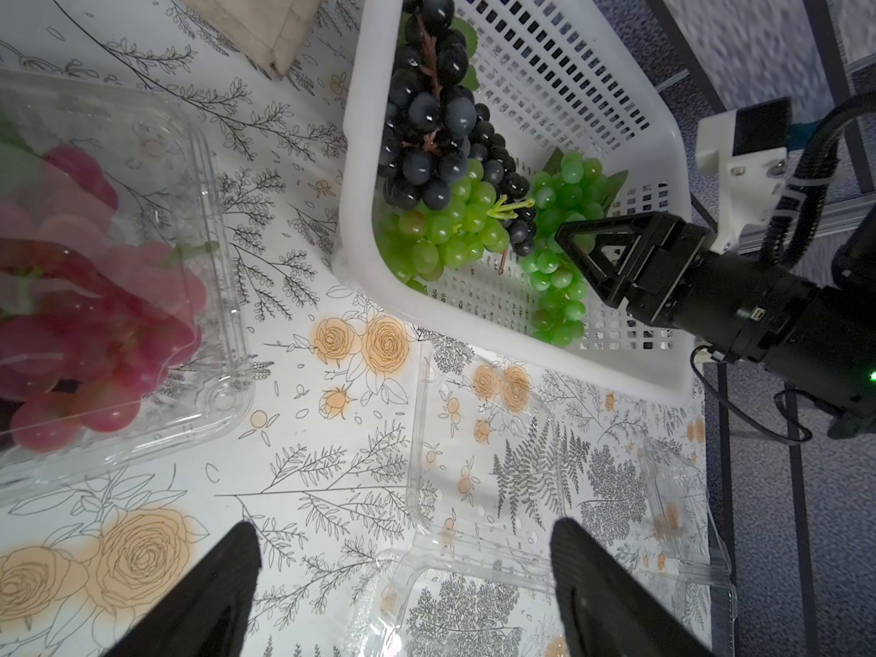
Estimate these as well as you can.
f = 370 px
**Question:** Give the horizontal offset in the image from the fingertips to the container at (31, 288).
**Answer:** left: 4.4 inches

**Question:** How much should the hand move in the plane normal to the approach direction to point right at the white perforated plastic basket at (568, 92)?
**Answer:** right: 5.8 inches, then up: 4.5 inches

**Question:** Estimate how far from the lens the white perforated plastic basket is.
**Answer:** 12.8 inches

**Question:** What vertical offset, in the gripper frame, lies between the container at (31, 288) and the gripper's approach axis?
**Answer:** up: 1.8 inches

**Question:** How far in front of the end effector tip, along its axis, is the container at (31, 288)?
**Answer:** 1.7 inches

